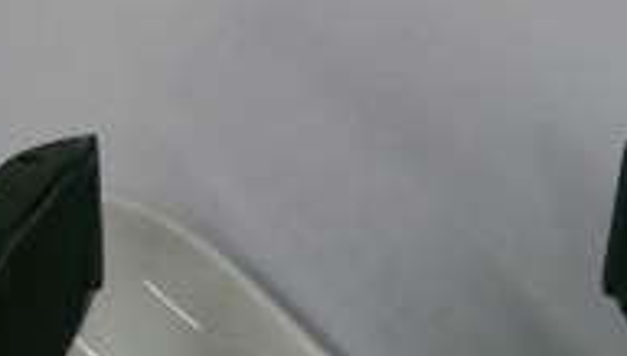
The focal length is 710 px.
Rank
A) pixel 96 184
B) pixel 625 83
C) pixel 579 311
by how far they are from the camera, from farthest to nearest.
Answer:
1. pixel 625 83
2. pixel 579 311
3. pixel 96 184

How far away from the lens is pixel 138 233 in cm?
11.3

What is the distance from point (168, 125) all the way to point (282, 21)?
34mm

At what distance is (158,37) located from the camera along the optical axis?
149 mm

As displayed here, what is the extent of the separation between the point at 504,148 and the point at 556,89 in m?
0.018

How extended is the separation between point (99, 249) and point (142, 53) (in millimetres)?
67

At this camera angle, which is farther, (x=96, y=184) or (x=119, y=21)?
(x=119, y=21)

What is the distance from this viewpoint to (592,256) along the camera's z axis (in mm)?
124

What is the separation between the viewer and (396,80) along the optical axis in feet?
0.464

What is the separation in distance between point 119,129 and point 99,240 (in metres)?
0.052

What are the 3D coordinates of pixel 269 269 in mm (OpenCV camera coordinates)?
(-8, 16, 124)

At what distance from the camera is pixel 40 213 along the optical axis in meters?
0.071

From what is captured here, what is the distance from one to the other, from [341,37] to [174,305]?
0.228ft

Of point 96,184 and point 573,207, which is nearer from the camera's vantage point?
point 96,184

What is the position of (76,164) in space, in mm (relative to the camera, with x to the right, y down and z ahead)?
(-28, -2, 82)

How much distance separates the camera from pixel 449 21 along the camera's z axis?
5.83 inches

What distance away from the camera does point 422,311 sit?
12.0 centimetres

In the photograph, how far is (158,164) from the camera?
0.441ft

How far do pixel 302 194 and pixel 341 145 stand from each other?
13 mm

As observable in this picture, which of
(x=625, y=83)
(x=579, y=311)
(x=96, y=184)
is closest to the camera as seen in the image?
(x=96, y=184)

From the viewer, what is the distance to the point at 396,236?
0.126 m

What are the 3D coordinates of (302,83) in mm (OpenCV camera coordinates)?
(-2, -19, 142)

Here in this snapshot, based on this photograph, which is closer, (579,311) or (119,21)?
(579,311)
